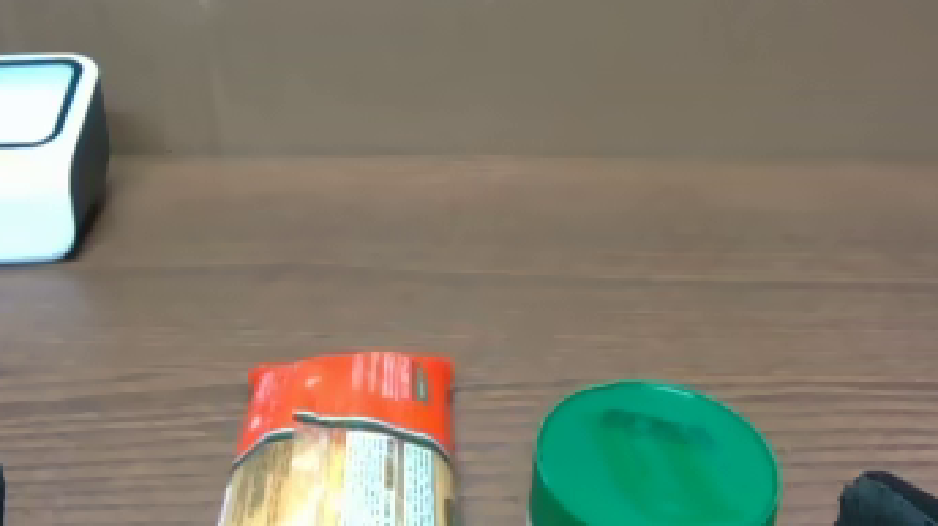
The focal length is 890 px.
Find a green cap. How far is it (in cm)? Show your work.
Position in the image: (655, 475)
Endpoints: (531, 477), (773, 517)
Span in pixels = √((773 − 531)² + (517 − 477)²) = 245 px
Actual span ≈ 6.1 cm
Depth = focal length × actual span / span in pixels = 890 × 6.1 / 245 = 22.2 cm
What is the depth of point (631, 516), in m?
0.222
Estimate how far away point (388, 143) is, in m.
0.639
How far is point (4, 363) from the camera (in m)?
0.423
